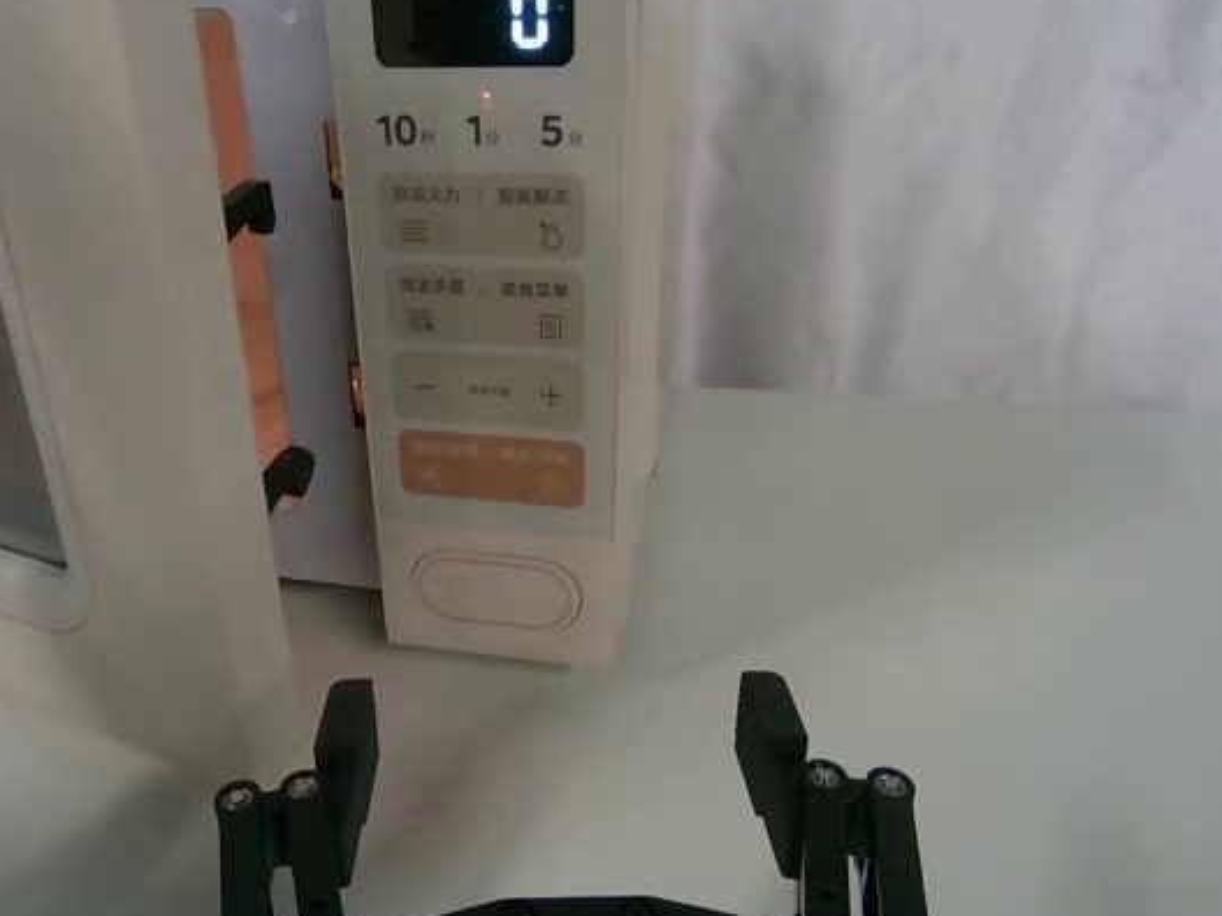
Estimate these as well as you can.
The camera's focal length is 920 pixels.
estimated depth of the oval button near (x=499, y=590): 305 millimeters
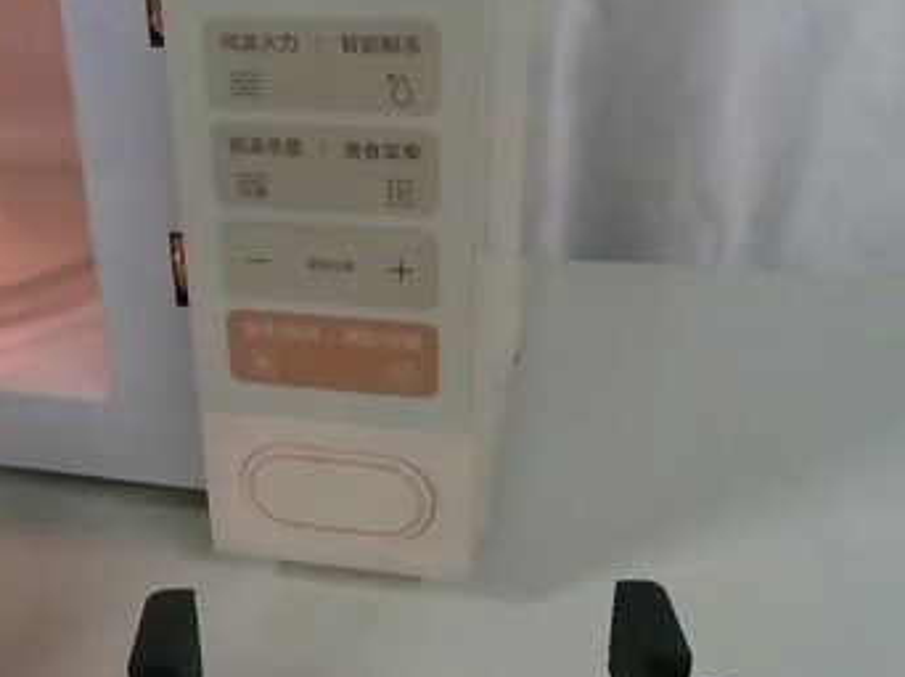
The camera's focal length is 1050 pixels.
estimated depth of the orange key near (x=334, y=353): 286 millimeters
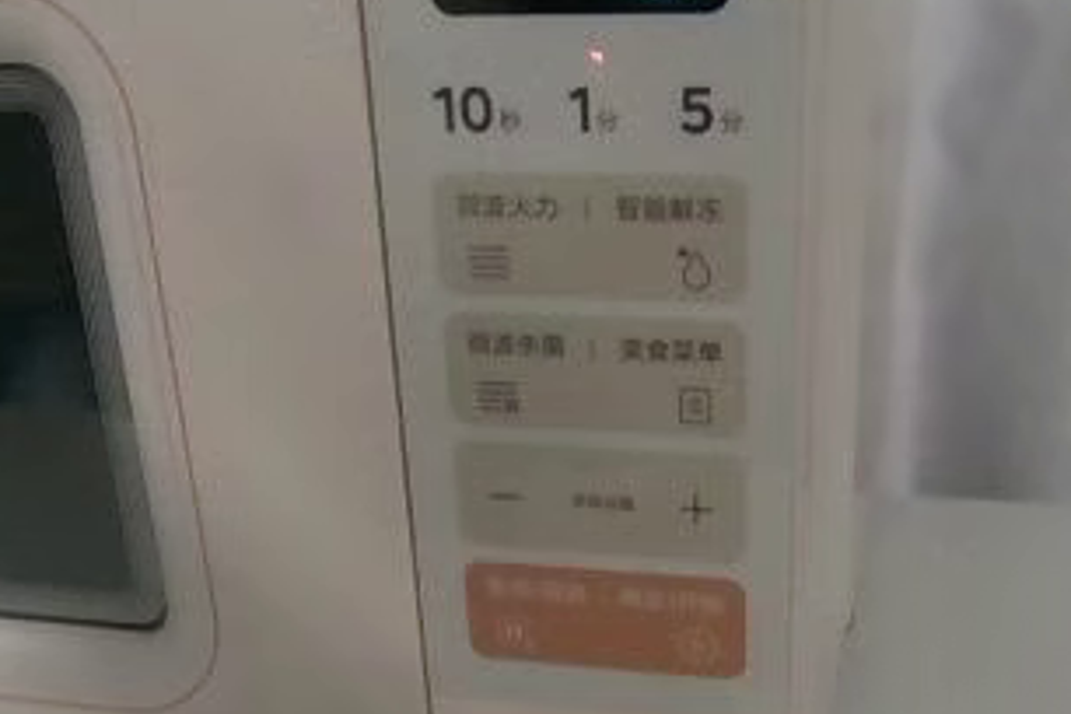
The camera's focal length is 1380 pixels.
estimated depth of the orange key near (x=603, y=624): 286 millimeters
